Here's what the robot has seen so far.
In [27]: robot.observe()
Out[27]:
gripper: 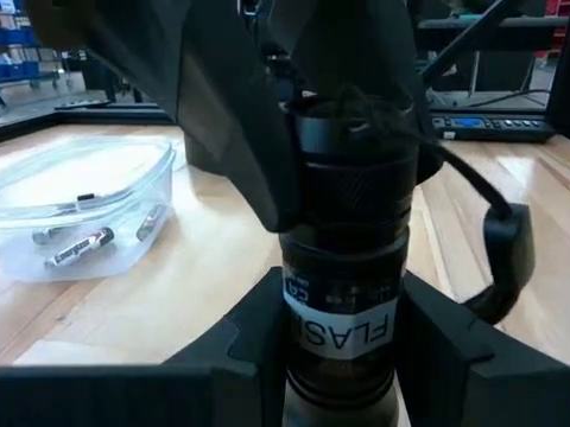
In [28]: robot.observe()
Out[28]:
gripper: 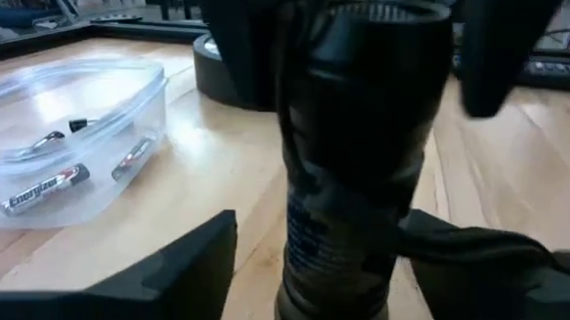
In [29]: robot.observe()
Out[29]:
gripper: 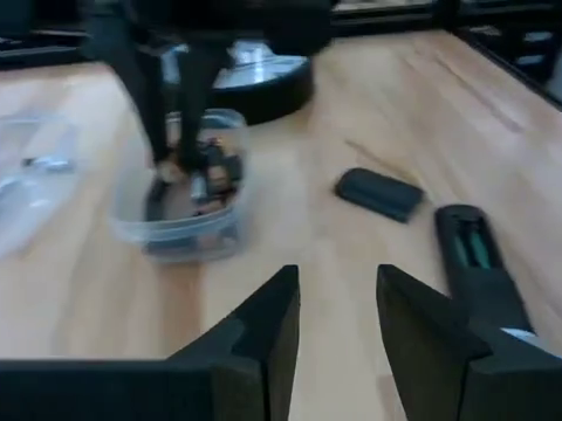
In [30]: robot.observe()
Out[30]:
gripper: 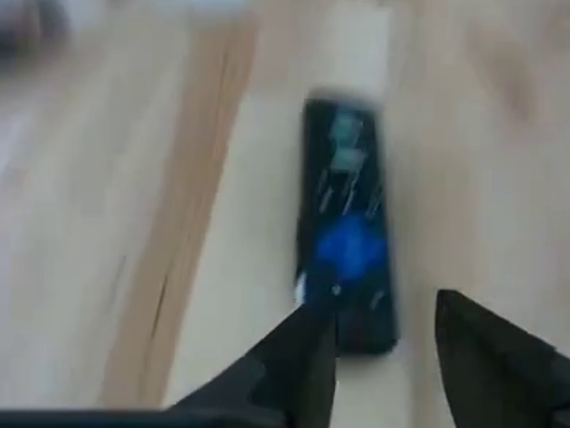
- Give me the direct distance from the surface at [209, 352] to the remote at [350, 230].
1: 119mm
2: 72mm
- 2
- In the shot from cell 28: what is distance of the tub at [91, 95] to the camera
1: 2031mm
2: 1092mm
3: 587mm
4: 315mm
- 4
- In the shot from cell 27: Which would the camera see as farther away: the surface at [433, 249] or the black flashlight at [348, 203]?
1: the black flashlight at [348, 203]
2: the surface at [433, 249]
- 2
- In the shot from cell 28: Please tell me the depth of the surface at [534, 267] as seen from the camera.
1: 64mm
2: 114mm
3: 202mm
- 1
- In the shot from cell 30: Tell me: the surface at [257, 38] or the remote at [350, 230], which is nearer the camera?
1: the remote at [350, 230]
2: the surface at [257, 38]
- 1
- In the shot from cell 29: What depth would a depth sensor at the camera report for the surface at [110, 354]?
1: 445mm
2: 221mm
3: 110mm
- 2
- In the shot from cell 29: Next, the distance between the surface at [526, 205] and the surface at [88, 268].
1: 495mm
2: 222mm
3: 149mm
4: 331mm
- 4
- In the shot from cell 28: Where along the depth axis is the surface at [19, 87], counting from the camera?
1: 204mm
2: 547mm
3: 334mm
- 3
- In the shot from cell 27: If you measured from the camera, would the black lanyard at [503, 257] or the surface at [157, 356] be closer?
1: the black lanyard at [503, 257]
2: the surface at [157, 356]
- 1
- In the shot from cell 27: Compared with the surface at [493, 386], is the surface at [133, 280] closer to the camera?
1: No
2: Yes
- 1
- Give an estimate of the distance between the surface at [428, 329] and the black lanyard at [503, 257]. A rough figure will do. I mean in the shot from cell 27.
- 20mm
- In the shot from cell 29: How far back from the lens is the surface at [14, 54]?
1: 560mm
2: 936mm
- 1
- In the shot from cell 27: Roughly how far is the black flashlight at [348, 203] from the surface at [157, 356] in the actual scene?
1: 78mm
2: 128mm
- 2
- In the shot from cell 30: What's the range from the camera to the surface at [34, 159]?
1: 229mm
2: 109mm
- 1
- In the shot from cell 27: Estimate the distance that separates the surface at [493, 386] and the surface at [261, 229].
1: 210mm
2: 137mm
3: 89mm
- 1
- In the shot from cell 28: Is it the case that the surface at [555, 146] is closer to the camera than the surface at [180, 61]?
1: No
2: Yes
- 2
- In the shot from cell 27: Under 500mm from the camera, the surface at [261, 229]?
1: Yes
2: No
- 1
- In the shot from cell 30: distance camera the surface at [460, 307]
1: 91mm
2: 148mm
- 1
